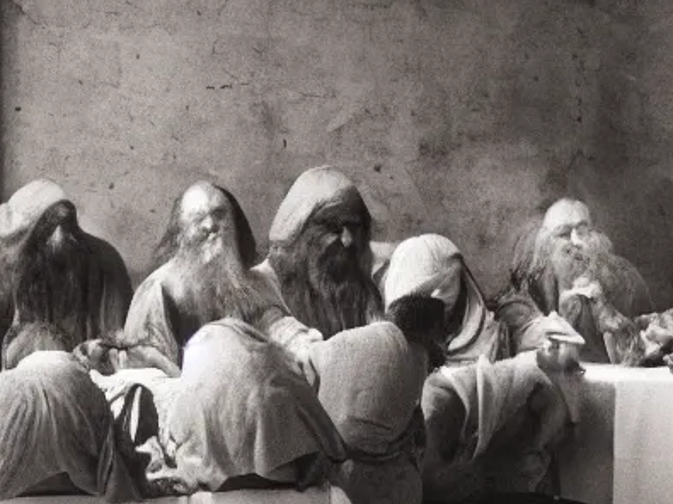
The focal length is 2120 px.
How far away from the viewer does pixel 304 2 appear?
10.1 metres

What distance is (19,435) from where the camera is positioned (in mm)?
5373

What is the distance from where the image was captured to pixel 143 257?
10.2 metres

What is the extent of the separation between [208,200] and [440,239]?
3.58 feet

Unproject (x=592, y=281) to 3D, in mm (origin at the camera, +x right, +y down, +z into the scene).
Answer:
(1014, 119, 8438)

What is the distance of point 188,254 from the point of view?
353 inches

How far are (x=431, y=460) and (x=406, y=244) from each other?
1302 millimetres

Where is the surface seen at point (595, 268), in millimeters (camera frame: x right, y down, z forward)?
(1056, 66, 8669)

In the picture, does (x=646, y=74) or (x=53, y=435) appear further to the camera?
(x=646, y=74)

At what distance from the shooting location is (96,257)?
899 centimetres

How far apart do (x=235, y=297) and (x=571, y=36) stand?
2310 millimetres

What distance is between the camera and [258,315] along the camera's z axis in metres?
8.70

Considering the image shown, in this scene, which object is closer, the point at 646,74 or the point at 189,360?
the point at 189,360

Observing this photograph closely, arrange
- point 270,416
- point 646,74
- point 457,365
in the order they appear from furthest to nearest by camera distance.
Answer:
point 646,74 > point 457,365 > point 270,416

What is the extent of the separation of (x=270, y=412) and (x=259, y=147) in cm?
489

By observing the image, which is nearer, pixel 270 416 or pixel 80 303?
pixel 270 416

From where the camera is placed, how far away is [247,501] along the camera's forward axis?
5.44m

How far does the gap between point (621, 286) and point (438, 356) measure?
2000mm

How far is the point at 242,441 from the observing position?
5374 mm

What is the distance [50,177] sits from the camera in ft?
33.4

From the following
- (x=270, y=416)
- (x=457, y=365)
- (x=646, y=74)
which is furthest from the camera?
(x=646, y=74)

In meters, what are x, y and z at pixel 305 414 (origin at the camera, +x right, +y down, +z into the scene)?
(-0.07, 0.41, 5.46)

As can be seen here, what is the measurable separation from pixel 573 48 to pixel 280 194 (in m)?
1.54
